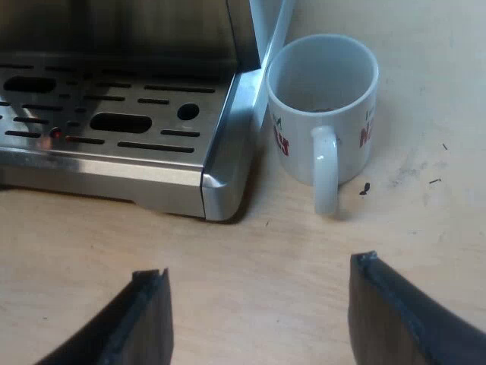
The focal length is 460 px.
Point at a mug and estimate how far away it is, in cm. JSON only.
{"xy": [323, 114], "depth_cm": 31.4}
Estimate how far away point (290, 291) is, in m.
0.35
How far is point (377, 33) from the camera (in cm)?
47.8
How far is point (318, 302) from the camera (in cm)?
34.1
